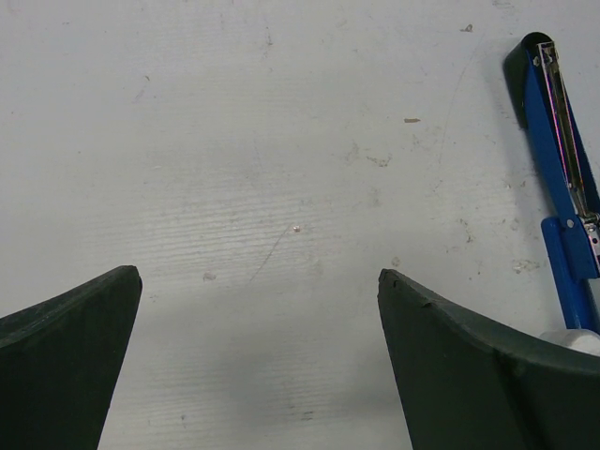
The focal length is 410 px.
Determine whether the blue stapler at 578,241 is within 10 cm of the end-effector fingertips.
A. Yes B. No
B
